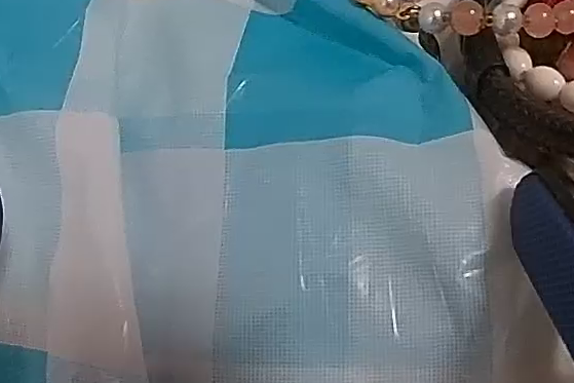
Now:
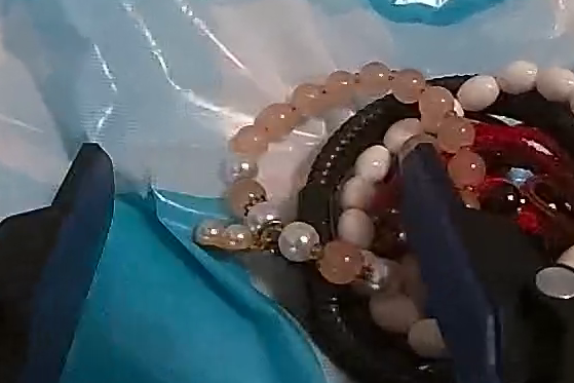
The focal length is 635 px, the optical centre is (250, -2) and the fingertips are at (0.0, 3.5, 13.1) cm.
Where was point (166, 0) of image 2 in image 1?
out of view
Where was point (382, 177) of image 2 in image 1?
[522, 4]
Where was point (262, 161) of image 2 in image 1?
out of view
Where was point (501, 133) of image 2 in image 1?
out of view
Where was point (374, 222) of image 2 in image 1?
[518, 31]
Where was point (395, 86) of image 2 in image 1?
out of view
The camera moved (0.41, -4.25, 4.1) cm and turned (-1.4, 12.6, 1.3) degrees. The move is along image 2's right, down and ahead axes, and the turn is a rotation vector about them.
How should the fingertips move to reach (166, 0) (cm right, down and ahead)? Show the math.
In image 1: out of view, so can't triangulate
Depth ≈ 15.4 cm
Right of the camera = (x - centre x) * depth / focal length = (166 - 250) * 15.4 / 635 = -2.0 cm
Down from the camera = (y - centre y) * depth / focal length = (0 - (-2)) * 15.4 / 635 = 0.0 cm
From the fingertips = (right, down, depth) - fingertips = (-2.0, 0.0, 15.4) - (0.0, 3.5, 13.1) = (-2.0, -3.5, 2.3) cm
Between the fingers? no
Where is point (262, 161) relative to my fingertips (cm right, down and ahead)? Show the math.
In image 1: out of view, so can't triangulate
Depth ≈ 13.7 cm
Right of the camera = (x - centre x) * depth / focal length = (262 - 250) * 13.7 / 635 = 0.3 cm
Down from the camera = (y - centre y) * depth / focal length = (161 - (-2)) * 13.7 / 635 = 3.5 cm
From the fingertips = (right, down, depth) - fingertips = (0.3, 3.5, 13.7) - (0.0, 3.5, 13.1) = (0.3, 0.0, 0.6) cm
Between the fingers? maybe
